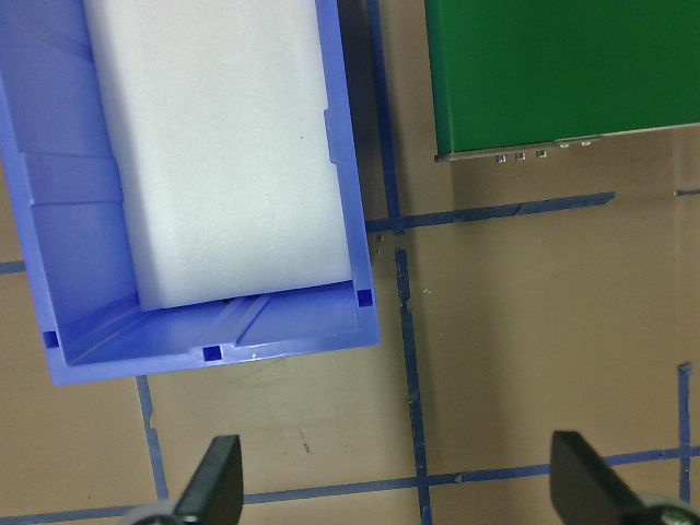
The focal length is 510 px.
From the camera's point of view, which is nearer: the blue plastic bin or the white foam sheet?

blue plastic bin

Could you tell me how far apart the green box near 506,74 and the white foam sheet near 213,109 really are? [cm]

21.3

